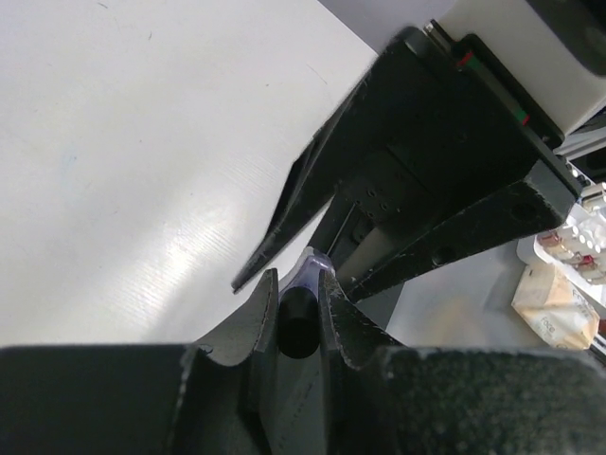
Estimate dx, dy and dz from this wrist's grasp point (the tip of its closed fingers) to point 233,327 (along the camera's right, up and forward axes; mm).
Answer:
(-15, -5, -61)

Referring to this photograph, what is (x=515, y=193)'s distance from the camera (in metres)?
0.122

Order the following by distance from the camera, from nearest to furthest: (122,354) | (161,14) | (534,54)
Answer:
1. (122,354)
2. (534,54)
3. (161,14)

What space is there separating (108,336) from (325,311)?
15.55 inches

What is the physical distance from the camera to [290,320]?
119 mm

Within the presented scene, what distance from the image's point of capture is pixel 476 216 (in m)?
0.134

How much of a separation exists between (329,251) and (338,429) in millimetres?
485

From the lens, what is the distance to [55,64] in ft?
1.487

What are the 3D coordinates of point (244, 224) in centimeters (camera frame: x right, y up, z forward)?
(-8.2, 1.2, 50.6)

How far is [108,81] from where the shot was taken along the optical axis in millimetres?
475

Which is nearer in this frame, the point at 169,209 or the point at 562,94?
the point at 562,94

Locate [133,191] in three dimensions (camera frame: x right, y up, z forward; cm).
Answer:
(-21.1, 5.2, 45.7)

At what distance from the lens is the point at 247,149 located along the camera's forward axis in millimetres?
535

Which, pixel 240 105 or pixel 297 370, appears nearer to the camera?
pixel 297 370

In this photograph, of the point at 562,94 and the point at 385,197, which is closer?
the point at 562,94

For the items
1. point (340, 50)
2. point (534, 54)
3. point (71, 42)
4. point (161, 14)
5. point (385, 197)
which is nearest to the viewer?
point (534, 54)

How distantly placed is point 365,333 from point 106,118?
1.611ft

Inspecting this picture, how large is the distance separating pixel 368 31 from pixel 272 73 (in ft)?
0.845

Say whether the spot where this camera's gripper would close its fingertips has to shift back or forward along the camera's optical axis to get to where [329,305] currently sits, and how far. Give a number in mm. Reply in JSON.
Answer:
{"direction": "back", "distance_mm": 47}

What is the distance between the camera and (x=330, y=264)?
6.78 inches

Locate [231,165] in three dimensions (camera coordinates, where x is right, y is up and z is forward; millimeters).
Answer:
(-102, 95, 518)

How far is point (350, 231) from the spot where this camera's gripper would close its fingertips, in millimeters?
429

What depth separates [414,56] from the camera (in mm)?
114

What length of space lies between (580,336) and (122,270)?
728 millimetres

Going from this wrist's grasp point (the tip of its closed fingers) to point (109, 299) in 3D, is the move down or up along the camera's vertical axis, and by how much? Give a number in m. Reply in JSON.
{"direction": "down", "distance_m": 0.057}

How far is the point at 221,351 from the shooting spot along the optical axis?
72 millimetres

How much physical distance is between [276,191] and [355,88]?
409 mm
